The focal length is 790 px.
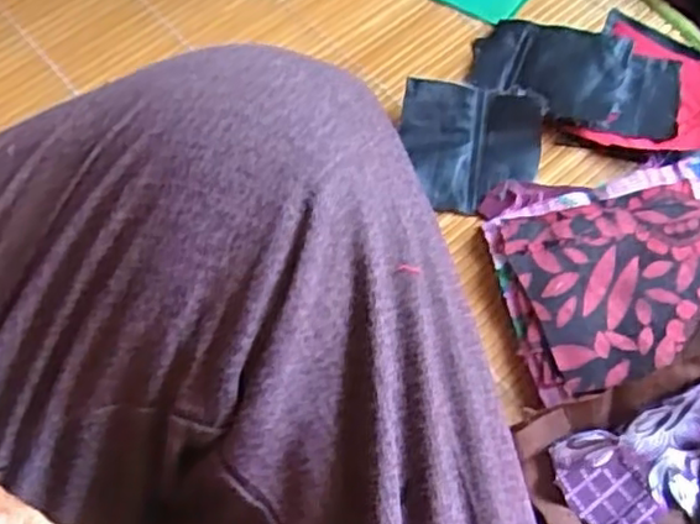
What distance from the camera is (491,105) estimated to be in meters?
0.419

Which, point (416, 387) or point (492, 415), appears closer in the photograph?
point (416, 387)

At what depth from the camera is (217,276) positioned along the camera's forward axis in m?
0.235

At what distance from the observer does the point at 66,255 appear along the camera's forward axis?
248 millimetres

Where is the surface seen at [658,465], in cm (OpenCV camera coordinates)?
(13.9, 9.2, 34.4)

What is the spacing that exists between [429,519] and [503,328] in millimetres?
149

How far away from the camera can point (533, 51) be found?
0.431 m

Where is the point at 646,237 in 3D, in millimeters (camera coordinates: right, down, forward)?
(144, -12, 375)

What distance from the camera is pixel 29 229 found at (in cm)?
25.7

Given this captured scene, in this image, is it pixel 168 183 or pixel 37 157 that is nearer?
pixel 168 183

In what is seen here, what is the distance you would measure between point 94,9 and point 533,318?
30.6 centimetres

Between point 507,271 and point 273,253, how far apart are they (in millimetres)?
176

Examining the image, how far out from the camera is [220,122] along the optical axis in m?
0.239

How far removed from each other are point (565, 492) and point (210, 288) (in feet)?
0.631

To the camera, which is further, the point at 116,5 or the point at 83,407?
the point at 116,5

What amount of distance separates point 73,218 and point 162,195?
3.2cm

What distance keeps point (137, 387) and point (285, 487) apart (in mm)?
55

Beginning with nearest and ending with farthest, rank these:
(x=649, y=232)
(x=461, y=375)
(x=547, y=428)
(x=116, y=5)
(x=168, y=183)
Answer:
(x=168, y=183) < (x=461, y=375) < (x=547, y=428) < (x=649, y=232) < (x=116, y=5)

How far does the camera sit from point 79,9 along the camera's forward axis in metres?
0.474

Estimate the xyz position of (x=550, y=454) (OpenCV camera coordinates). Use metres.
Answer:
(0.086, 0.083, 0.332)

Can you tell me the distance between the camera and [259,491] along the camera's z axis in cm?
24.9

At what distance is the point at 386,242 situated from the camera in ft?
0.813

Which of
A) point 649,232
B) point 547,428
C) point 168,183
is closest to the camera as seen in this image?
point 168,183
